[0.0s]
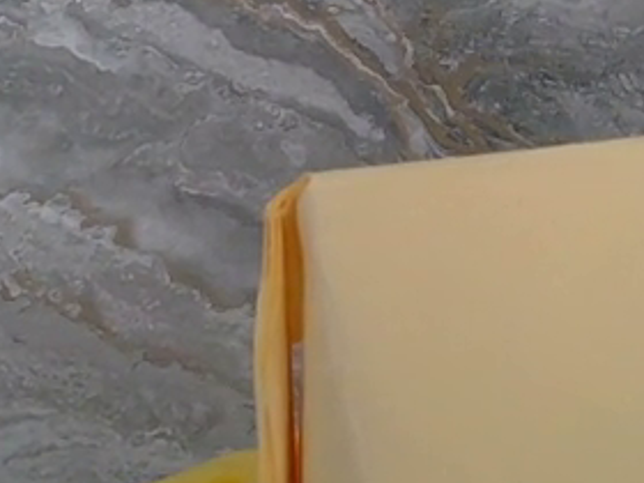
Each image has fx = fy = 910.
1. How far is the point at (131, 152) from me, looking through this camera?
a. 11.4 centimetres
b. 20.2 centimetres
b
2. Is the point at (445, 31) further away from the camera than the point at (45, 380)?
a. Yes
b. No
a
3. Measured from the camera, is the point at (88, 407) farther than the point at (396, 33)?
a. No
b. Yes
a
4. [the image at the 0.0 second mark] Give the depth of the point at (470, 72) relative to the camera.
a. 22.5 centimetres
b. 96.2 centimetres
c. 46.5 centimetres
a
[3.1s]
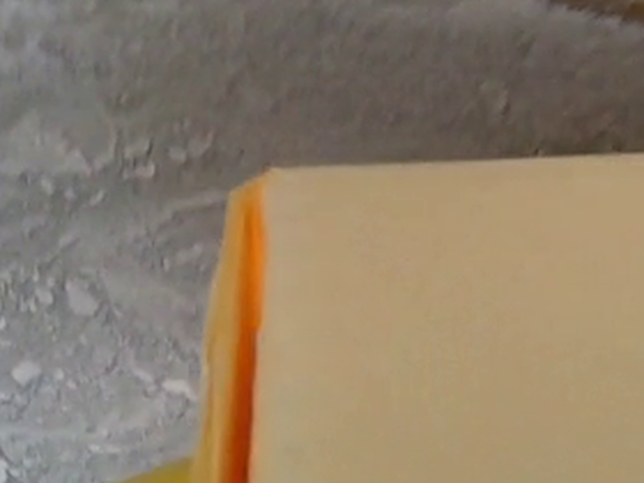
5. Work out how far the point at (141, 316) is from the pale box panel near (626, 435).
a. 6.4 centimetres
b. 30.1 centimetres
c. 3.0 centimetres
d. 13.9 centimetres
a
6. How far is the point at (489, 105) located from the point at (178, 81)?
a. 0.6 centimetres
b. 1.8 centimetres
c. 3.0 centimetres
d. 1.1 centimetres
c
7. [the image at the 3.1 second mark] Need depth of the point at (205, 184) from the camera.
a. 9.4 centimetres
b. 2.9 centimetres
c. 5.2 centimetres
a
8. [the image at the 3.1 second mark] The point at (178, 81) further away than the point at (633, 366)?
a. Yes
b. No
a
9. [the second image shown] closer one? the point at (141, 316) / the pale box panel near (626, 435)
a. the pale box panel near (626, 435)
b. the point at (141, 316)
a
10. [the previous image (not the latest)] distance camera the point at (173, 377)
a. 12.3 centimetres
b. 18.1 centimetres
b
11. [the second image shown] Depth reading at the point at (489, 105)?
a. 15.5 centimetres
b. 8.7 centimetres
b
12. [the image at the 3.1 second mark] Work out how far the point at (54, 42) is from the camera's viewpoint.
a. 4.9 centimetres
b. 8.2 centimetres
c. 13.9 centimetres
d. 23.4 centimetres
b
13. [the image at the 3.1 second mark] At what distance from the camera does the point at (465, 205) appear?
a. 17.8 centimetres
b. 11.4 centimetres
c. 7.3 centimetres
c
